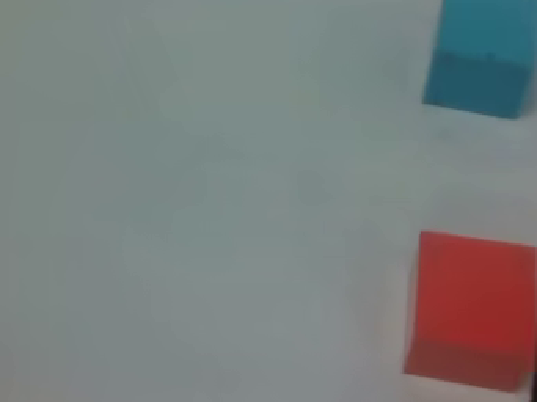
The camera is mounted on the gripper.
- Could you tell me how far to the left or right the cyan cube located at (485, 47) is from the fingers?
a: right 12.1 cm
b: left 12.1 cm
- a: right 12.1 cm
- Could you tell me how far to the left or right the red cube located at (471, 308) is from the fingers?
a: left 9.6 cm
b: right 9.6 cm
- b: right 9.6 cm
- Quick check: fingertips to the cyan cube located at (485, 47), along the approach axis, how far?
a: 25.4 cm
b: 82.1 cm
c: 14.2 cm
d: 45.7 cm
- a: 25.4 cm
